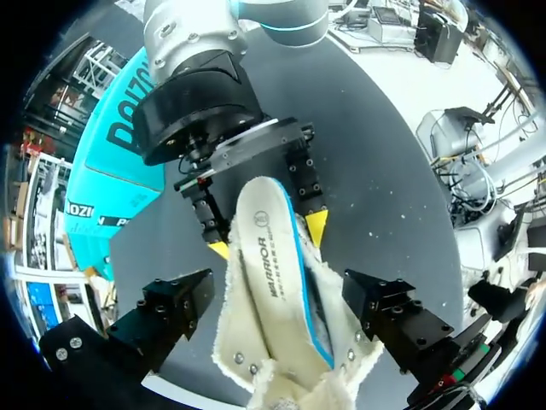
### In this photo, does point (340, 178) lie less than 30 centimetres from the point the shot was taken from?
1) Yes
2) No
1) Yes

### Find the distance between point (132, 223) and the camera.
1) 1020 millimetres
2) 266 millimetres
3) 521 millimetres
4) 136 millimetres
2) 266 millimetres

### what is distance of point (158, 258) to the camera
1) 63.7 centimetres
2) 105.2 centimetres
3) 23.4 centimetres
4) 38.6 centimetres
3) 23.4 centimetres

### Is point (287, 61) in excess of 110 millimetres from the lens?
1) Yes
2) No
1) Yes

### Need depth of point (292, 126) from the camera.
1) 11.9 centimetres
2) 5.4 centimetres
1) 11.9 centimetres

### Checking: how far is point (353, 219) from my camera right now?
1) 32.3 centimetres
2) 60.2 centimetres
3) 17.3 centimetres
3) 17.3 centimetres

